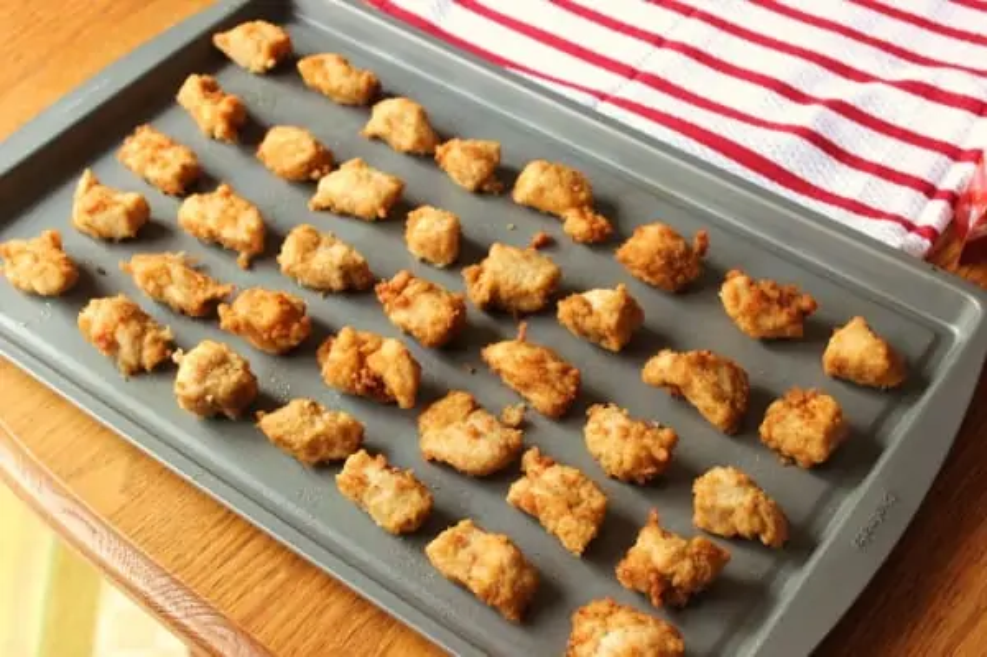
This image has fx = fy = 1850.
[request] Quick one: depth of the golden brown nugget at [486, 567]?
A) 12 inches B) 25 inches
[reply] B
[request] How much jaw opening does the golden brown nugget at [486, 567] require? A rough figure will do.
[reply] 1 inch
